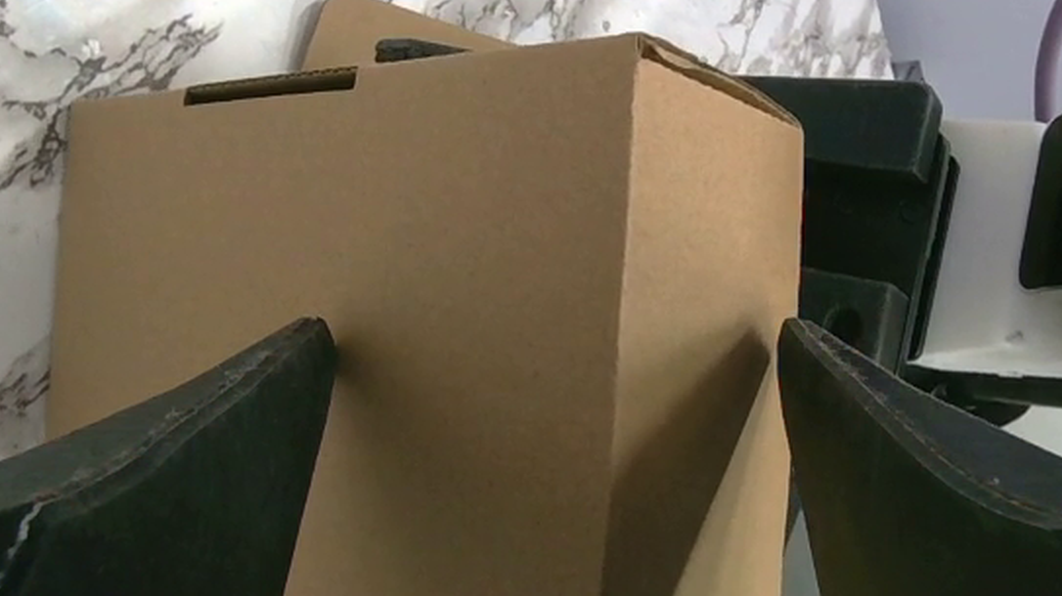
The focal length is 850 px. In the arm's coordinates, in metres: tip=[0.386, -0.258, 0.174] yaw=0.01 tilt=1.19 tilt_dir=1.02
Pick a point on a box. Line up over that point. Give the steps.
Box: at (521, 206)
Going straight down, the gripper lands at: (553, 337)
Gap right in the image ≈ -0.020 m
Gap up in the image ≈ 0.021 m
Image right, in the arm's axes = (cos(yaw), sin(yaw)) = (cos(0.01), sin(0.01)) = (1.000, 0.010)
Image up, in the arm's axes = (-sin(yaw), cos(yaw)) = (-0.010, 1.000)
Move = gap right × image right + gap up × image up = -0.020 × (1.000, 0.010) + 0.021 × (-0.010, 1.000) = (-0.020, 0.021) m
Target = tip + move = (0.386, -0.258) + (-0.020, 0.021) = (0.366, -0.237) m
Distance to move = √((-0.020)² + 0.021²) = 0.029 m
Lined up before the move (within 0.02 m)? 0.029 ≥ 0.02, so no
